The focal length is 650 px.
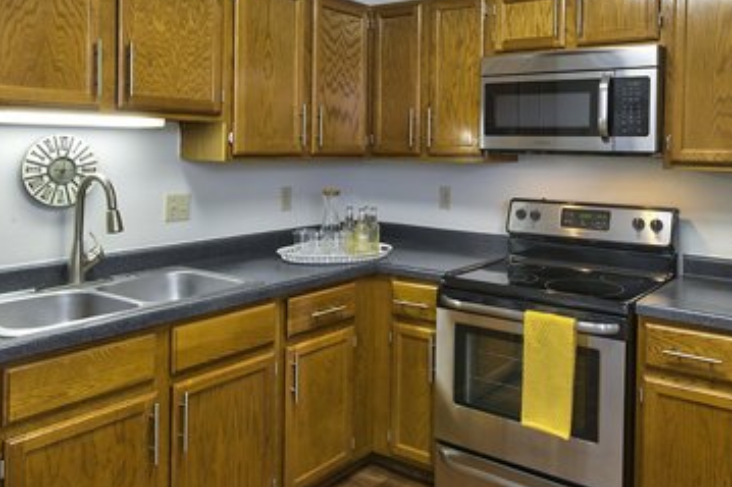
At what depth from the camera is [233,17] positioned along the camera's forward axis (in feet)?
8.25

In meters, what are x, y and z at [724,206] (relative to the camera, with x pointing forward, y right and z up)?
(2.50, 1.43, 0.15)

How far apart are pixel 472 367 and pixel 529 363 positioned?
0.29 metres

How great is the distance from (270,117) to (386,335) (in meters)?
1.05

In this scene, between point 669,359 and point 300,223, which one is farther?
point 300,223

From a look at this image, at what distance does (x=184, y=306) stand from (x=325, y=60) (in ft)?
4.42

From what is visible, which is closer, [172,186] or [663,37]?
[663,37]

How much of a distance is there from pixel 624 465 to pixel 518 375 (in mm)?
459

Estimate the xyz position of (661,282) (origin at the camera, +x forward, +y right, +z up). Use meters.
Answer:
(2.49, 1.15, -0.15)

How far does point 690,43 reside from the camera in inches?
88.0

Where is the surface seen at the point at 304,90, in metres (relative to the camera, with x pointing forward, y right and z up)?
(2.84, -0.27, 0.67)

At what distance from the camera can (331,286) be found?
2.71 meters

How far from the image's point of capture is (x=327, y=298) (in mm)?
2682

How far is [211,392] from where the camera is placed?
7.47 feet

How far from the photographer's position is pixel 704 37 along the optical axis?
2.20 meters

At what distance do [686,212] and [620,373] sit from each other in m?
0.83

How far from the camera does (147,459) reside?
211 centimetres

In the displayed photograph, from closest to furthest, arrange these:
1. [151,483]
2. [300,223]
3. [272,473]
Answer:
[151,483]
[272,473]
[300,223]

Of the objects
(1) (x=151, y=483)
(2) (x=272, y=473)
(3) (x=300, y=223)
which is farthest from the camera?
(3) (x=300, y=223)

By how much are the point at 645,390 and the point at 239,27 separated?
6.55ft

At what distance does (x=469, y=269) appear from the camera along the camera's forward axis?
273 centimetres

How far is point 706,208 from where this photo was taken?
2.54m

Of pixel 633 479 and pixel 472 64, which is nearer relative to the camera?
pixel 633 479
